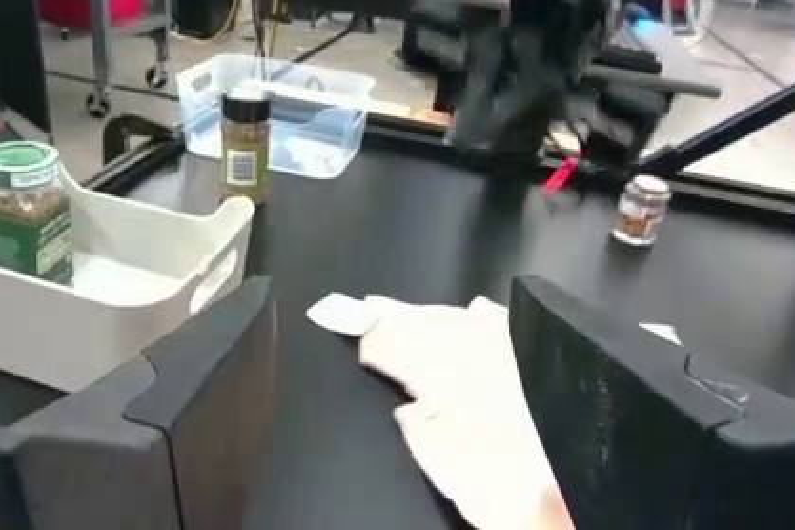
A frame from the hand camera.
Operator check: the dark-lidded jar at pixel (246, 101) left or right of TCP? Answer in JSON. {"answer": "left"}
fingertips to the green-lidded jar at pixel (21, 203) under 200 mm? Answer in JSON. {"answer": false}
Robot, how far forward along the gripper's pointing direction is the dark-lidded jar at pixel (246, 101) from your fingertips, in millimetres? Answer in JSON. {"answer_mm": 433}
